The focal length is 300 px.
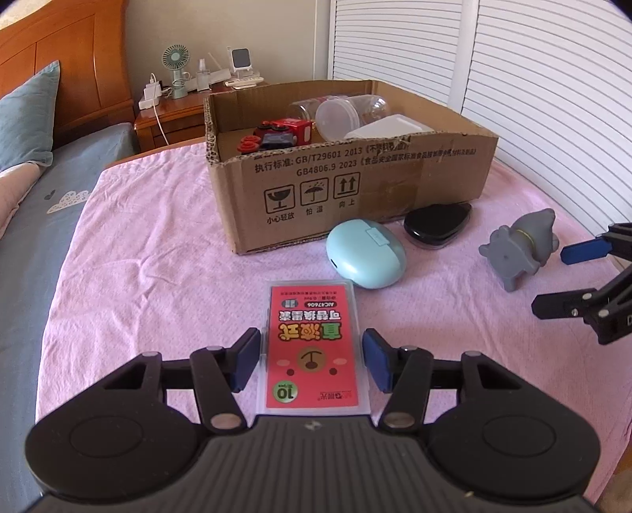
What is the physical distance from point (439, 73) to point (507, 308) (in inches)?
28.53

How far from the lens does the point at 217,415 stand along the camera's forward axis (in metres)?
0.06

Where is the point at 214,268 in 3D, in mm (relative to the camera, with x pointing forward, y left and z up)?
(204, 71, -3)

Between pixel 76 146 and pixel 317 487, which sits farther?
pixel 76 146

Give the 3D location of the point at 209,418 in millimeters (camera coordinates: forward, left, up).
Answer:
(61, 25, -37)

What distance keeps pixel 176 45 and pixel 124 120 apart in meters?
0.32

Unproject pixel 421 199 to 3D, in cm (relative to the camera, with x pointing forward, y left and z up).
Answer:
(23.7, -9.3, 5.6)

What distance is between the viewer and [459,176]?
0.23m

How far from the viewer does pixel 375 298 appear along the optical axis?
18.8cm

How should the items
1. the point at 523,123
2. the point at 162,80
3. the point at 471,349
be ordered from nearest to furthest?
the point at 471,349 < the point at 523,123 < the point at 162,80

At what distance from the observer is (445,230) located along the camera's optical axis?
22.1 cm

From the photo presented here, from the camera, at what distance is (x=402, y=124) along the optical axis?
0.26m

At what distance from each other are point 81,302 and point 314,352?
0.608ft

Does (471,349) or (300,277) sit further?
(300,277)

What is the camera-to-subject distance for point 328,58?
3.593 ft

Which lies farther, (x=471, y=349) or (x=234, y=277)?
(x=234, y=277)

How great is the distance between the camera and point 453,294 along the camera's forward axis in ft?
0.62

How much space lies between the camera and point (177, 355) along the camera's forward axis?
0.510 feet

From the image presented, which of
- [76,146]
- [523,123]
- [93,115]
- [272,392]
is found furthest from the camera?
[93,115]

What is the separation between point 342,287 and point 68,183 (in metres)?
0.70

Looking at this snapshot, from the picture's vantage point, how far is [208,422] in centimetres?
5.9

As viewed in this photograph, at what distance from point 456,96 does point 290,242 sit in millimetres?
638

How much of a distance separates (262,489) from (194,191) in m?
0.29
